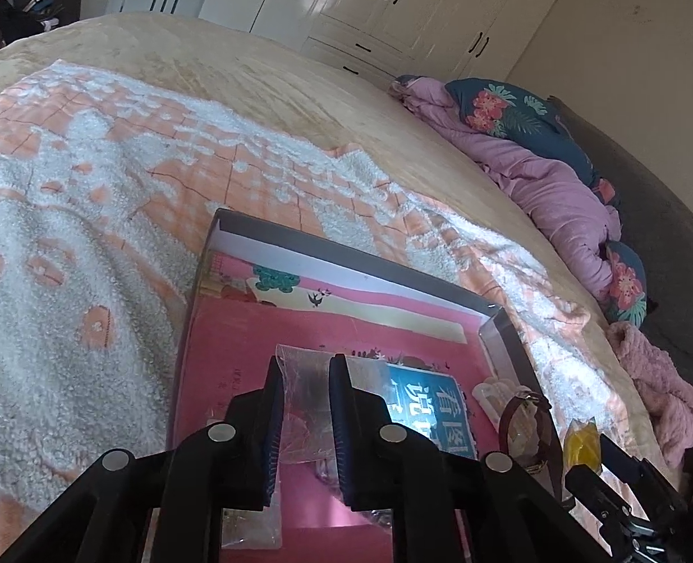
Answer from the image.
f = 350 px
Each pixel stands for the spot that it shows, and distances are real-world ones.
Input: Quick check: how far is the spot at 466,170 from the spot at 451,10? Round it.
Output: approx 197 centimeters
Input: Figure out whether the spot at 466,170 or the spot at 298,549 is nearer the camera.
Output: It's the spot at 298,549.
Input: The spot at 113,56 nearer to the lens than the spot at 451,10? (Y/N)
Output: Y.
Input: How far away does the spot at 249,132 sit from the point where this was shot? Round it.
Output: Depth: 41 centimeters.
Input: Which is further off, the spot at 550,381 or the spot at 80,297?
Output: That's the spot at 550,381.
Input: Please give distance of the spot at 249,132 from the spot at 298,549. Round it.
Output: ~44 centimeters
